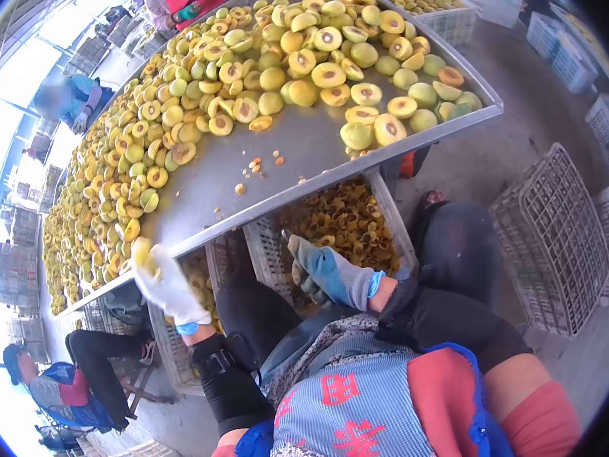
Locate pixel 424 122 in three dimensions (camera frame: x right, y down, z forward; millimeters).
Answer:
(219, -188, 350)

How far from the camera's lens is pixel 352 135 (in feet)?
1.19

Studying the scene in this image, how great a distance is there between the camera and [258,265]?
1.827 ft

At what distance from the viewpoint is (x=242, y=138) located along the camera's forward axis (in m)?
0.50

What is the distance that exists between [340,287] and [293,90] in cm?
39.3

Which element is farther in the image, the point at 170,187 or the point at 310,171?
the point at 170,187

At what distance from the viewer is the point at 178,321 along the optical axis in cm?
30.4

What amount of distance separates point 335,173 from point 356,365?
295 millimetres

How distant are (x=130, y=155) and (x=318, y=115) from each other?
21.76 inches

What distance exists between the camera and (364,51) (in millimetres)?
379

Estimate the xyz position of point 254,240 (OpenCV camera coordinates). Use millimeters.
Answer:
(-126, 30, 588)

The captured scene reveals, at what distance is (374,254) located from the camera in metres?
0.62

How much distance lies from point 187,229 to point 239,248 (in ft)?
1.03

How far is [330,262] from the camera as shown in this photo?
0.31m

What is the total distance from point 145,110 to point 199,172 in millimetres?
290

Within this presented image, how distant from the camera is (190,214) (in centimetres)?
50.2

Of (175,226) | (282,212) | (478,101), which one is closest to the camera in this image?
(478,101)

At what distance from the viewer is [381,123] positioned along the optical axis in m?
0.35

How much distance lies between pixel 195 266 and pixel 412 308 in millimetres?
703

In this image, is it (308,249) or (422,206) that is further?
(422,206)

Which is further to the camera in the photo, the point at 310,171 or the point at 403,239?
the point at 403,239

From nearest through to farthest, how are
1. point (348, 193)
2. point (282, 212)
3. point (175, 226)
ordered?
point (175, 226) < point (348, 193) < point (282, 212)

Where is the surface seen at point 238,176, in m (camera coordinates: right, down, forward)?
(-0.139, -0.110, 0.478)
